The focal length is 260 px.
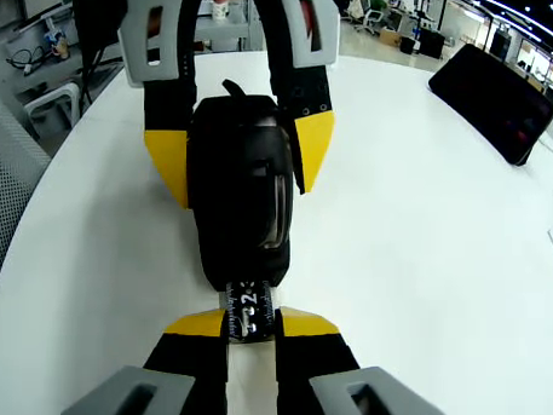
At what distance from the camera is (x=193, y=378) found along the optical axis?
5.5 centimetres

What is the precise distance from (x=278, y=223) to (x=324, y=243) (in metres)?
0.07

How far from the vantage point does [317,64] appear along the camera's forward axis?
103 mm

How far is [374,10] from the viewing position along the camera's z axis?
3435mm

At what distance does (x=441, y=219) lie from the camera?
184 millimetres

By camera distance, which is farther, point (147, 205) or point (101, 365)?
point (147, 205)

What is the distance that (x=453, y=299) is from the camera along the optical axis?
0.459ft

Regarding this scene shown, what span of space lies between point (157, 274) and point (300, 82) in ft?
0.43

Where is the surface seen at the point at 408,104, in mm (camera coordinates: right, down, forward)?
(195, -143, 316)

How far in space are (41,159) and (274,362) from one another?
294mm

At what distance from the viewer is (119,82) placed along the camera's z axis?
0.31 meters

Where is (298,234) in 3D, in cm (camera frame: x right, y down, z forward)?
(1.4, 1.7, 16.7)

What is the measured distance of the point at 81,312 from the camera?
0.368 feet

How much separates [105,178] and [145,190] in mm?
46

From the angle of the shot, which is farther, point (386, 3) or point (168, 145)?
point (386, 3)

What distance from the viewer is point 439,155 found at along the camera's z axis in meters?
0.24

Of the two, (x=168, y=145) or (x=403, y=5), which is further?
(x=403, y=5)
